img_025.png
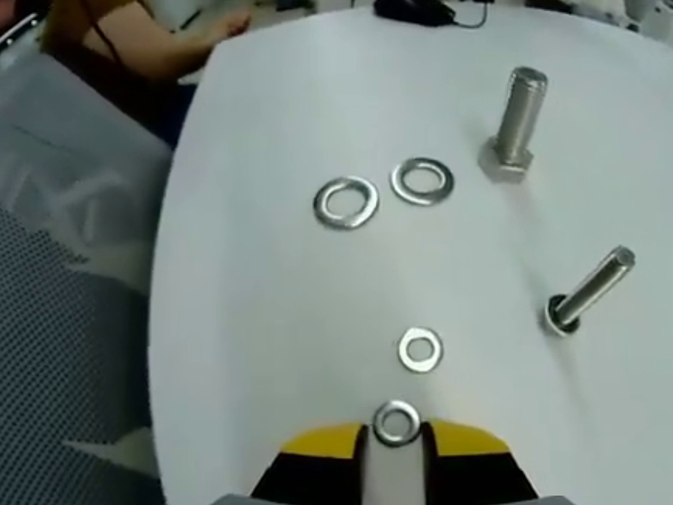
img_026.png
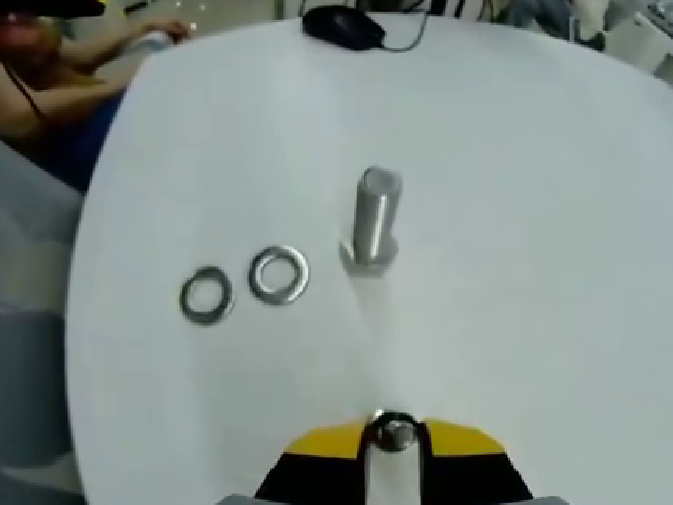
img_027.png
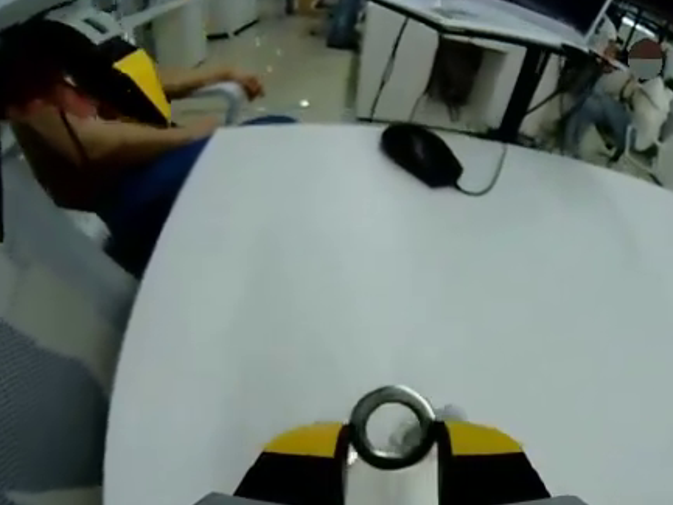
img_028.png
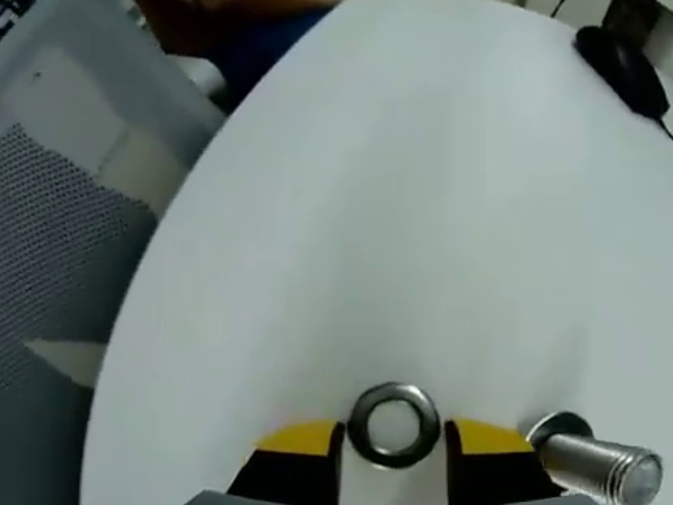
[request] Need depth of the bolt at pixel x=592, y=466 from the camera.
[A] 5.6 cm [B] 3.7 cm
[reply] A
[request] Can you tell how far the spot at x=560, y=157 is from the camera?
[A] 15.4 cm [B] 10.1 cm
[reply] A
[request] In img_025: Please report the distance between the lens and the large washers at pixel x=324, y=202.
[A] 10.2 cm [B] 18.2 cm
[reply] B
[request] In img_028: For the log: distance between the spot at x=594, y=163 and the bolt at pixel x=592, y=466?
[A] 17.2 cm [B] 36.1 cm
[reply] A
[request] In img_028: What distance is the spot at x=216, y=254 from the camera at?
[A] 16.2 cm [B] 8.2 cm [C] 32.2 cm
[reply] A
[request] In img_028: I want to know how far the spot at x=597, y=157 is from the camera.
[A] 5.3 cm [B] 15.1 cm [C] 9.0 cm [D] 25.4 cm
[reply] B
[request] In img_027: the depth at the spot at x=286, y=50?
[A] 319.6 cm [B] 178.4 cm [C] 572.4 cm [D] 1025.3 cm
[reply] A
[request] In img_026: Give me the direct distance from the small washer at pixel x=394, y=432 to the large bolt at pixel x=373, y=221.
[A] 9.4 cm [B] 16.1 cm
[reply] A
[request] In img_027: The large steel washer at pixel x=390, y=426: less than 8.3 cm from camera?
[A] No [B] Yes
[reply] A
